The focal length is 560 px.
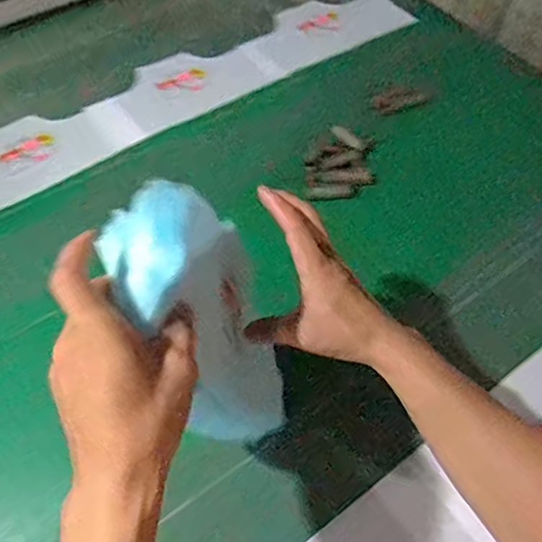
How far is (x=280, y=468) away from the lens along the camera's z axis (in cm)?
56.6

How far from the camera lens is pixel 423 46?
0.806m

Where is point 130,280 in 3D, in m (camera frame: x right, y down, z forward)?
(-0.086, 0.005, 0.345)

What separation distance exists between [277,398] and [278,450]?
0.052 metres

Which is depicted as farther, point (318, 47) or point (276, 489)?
point (318, 47)

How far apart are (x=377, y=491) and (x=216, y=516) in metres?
0.158

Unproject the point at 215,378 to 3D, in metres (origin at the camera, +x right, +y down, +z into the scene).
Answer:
(-0.057, 0.110, 0.581)

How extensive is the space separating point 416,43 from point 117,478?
0.738m

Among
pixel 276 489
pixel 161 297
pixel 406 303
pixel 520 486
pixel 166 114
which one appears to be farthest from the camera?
pixel 166 114

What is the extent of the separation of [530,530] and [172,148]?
59.2cm

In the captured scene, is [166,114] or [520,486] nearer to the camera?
[520,486]

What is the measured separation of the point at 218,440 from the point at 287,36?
72.2cm

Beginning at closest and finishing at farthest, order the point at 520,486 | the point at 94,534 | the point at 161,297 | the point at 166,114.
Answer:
the point at 94,534, the point at 161,297, the point at 520,486, the point at 166,114

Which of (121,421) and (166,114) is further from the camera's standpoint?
(166,114)

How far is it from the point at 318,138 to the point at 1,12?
2.046ft

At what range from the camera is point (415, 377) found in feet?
1.422

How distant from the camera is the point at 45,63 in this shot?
101.1 centimetres

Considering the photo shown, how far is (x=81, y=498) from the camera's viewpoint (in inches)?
12.01

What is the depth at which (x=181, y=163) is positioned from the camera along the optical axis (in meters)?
0.758

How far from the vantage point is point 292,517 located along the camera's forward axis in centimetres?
54.9

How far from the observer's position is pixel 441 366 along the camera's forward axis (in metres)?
0.443

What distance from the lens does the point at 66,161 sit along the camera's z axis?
82.4 centimetres

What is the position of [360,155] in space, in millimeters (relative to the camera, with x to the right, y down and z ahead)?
(125, -162, 791)
